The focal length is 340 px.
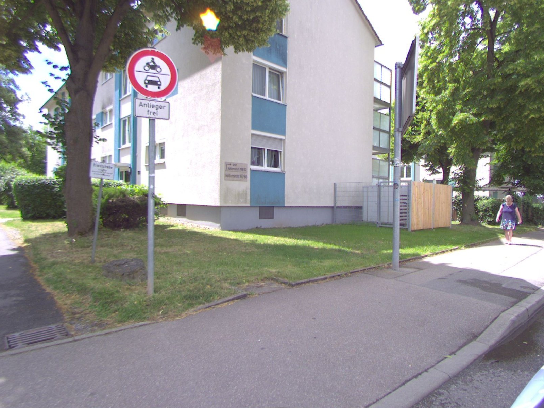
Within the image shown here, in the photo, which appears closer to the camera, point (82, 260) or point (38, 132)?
point (82, 260)

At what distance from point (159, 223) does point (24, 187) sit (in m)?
5.05

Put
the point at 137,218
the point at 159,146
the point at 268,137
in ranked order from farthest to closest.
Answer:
the point at 159,146, the point at 268,137, the point at 137,218

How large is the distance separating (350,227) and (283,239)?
3848 millimetres

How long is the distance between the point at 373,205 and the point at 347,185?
1.73 metres

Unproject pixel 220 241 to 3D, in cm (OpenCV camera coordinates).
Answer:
(-136, 96, 909)

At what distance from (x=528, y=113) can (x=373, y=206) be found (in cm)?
759

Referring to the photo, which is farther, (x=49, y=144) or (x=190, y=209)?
(x=190, y=209)

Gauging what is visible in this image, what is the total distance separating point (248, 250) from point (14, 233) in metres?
7.55

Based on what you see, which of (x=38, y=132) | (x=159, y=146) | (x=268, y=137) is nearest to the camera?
(x=38, y=132)

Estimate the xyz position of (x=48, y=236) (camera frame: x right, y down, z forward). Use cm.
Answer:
(-579, 80, 893)

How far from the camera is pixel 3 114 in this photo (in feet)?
190

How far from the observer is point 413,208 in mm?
12943

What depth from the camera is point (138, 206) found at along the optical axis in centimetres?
1061

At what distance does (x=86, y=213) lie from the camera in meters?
8.28

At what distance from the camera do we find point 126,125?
1788 centimetres

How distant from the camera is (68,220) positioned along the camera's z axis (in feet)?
27.1

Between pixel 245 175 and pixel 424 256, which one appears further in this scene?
pixel 245 175

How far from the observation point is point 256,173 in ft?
41.3

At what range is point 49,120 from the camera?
8.30 metres

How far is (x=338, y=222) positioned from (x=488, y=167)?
2521cm

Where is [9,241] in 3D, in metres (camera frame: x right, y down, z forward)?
(-6.83, 0.95, 9.03)

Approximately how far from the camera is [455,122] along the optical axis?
49.3 ft
